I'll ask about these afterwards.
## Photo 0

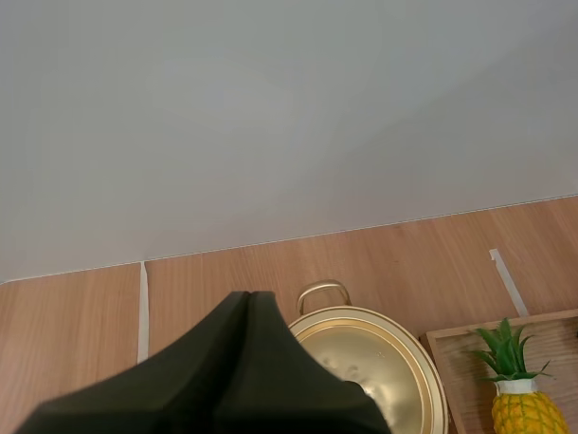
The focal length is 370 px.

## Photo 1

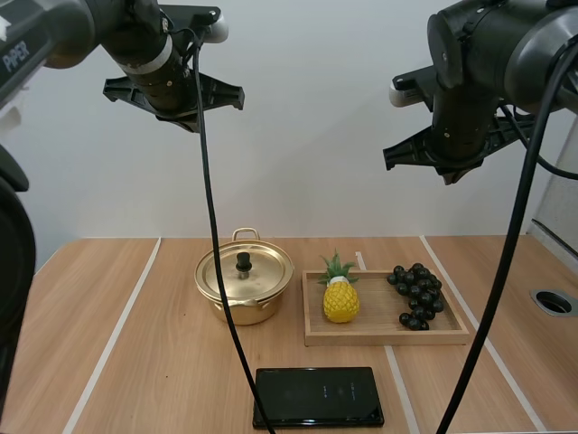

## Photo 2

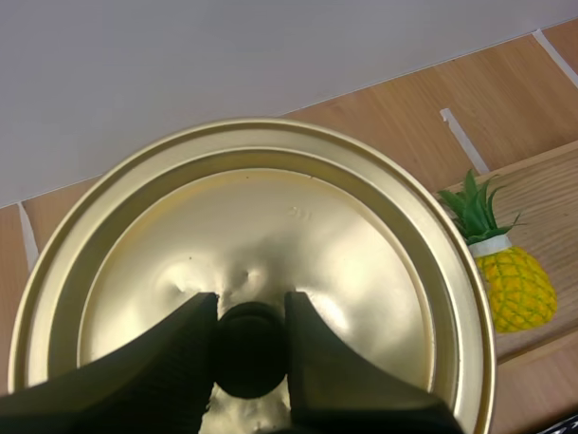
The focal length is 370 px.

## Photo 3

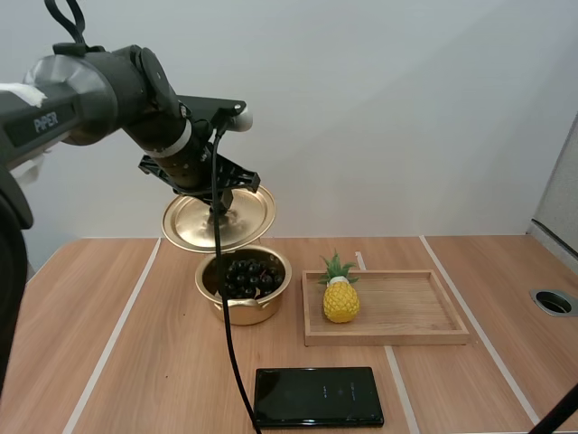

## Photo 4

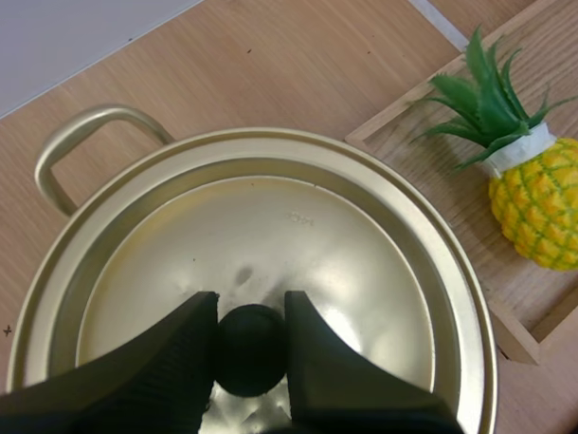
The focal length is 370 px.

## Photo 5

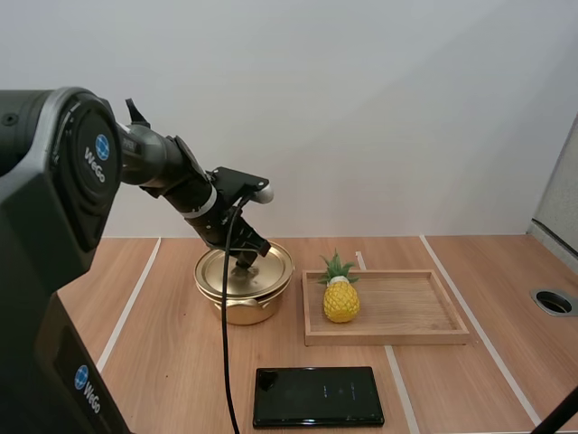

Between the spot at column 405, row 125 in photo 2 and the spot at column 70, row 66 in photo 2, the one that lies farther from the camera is the spot at column 405, row 125 in photo 2.
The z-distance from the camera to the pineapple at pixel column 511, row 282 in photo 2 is 274mm.
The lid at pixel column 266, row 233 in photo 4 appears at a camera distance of 148mm.
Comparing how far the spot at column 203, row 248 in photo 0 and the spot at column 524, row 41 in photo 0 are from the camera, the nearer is the spot at column 524, row 41 in photo 0.
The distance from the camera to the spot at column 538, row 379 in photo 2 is 308mm.
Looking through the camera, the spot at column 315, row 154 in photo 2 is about 153mm away.
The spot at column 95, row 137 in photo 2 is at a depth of 330mm.
